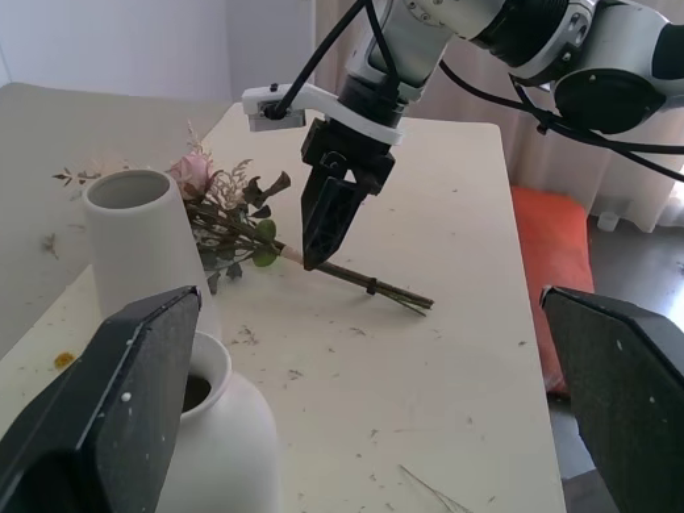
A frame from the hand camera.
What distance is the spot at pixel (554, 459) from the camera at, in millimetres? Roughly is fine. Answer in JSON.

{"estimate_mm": 320}

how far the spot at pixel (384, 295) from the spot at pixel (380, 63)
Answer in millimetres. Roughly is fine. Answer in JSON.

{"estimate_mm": 178}

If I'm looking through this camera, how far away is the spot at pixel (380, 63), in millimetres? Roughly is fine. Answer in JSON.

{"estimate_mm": 360}

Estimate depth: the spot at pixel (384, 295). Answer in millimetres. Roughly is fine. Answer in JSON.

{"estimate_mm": 429}

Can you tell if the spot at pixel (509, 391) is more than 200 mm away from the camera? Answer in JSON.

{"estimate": true}

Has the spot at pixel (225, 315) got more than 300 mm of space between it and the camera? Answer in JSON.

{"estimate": true}

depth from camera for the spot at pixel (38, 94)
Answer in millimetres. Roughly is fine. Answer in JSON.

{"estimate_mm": 799}

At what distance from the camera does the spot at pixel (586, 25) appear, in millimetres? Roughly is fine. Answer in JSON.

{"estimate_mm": 349}

